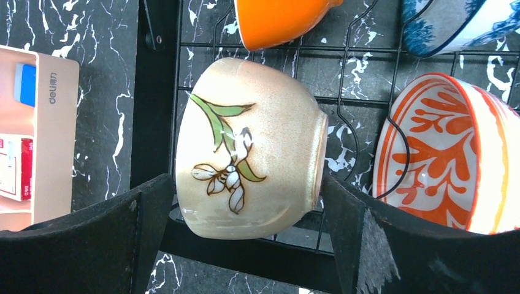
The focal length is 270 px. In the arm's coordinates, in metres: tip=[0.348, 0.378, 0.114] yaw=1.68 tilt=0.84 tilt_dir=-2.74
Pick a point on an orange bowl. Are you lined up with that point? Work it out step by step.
Orange bowl: at (282, 18)
Where the gripper would land if lowered straight down: (246, 181)
Error right in the image ≈ 0.019 m
Error up in the image ≈ 0.088 m
Image right, in the arm's axes = (cos(yaw), sin(yaw)) = (cos(1.68), sin(1.68)) = (-0.109, 0.994)
Image up, in the arm's axes = (-sin(yaw), cos(yaw)) = (-0.994, -0.109)
Move = error right × image right + error up × image up = 0.019 × (-0.109, 0.994) + 0.088 × (-0.994, -0.109) = (-0.090, 0.009) m
New position = tip + move = (0.348, 0.378) + (-0.090, 0.009) = (0.258, 0.387) m
Length of the move = √((-0.090)² + 0.009²) = 0.090 m
Lined up (within 0.02 m)? 0.090 ≥ 0.02, so no
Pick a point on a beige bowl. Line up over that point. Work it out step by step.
Beige bowl: at (245, 135)
Where the gripper would land if lowered straight down: (246, 181)
Error right in the image ≈ 0.009 m
Error up in the image ≈ 0.026 m
Image right, in the arm's axes = (cos(yaw), sin(yaw)) = (cos(1.68), sin(1.68)) = (-0.109, 0.994)
Image up, in the arm's axes = (-sin(yaw), cos(yaw)) = (-0.994, -0.109)
Move = error right × image right + error up × image up = 0.009 × (-0.109, 0.994) + 0.026 × (-0.994, -0.109) = (-0.027, 0.006) m
New position = tip + move = (0.348, 0.378) + (-0.027, 0.006) = (0.321, 0.384) m
Length of the move = √((-0.027)² + 0.006²) = 0.028 m
Already lined up (within 0.02 m)? 0.028 ≥ 0.02, so no
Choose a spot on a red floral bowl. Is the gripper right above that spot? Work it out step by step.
Red floral bowl: at (447, 153)
Where the gripper would land if lowered straight down: (246, 181)
Error right in the image ≈ 0.121 m
Error up in the image ≈ 0.013 m
Image right, in the arm's axes = (cos(yaw), sin(yaw)) = (cos(1.68), sin(1.68)) = (-0.109, 0.994)
Image up, in the arm's axes = (-sin(yaw), cos(yaw)) = (-0.994, -0.109)
Move = error right × image right + error up × image up = 0.121 × (-0.109, 0.994) + 0.013 × (-0.994, -0.109) = (-0.026, 0.119) m
New position = tip + move = (0.348, 0.378) + (-0.026, 0.119) = (0.322, 0.497) m
Length of the move = √((-0.026)² + 0.119²) = 0.122 m
Lined up (within 0.02 m)? 0.122 ≥ 0.02, so no
